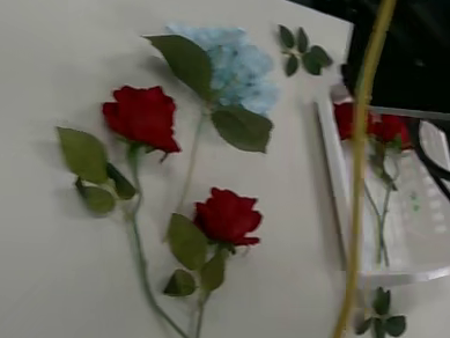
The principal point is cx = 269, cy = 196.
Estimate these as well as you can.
Estimate the camera-relative 3D coordinates of the blue hydrangea. Units: centimeters. Axes: x right, y down, z forward.
Answer:
(-3.9, -16.6, 60.5)
If the camera's axes are x right, y down, z forward, what are the coordinates of the red rose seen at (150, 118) relative to the camera, in centimeters?
Answer:
(-13.0, -8.6, 49.9)
